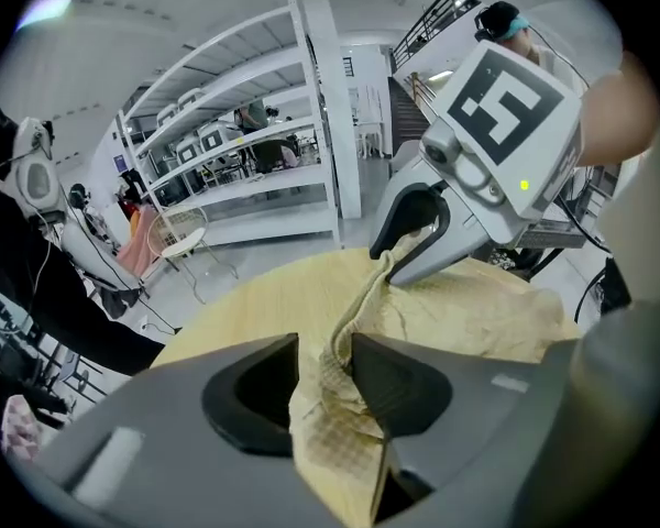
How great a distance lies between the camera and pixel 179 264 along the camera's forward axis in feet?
5.745

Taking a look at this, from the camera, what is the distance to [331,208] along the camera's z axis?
1.314m

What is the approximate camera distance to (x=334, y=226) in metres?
1.424

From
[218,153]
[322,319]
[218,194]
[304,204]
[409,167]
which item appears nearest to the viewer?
[409,167]

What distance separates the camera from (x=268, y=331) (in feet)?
0.640

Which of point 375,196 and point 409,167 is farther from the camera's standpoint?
point 375,196

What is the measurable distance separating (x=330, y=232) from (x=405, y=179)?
1.626m

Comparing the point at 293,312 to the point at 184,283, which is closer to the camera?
the point at 293,312

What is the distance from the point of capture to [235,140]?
92.4cm

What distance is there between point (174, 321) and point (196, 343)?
159.1cm

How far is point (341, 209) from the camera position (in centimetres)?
180.9

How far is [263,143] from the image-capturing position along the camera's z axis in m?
1.486

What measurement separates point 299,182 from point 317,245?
0.653m

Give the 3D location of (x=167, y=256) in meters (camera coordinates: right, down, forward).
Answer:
(-1.236, -0.035, 0.944)

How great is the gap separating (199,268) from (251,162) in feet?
4.649

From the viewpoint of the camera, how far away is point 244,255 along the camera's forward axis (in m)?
1.675

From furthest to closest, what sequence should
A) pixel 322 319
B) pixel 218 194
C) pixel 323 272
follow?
pixel 218 194
pixel 323 272
pixel 322 319

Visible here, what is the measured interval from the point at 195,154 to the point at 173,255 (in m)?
1.008

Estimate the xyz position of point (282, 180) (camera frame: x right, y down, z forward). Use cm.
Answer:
(-38.3, -66.9, 120.2)

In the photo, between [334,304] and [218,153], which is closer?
[334,304]

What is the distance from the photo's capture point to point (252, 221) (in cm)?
179.6

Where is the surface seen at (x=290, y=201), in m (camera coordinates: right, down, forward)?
(-0.501, -0.801, 2.000)

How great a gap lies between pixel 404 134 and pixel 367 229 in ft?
10.699
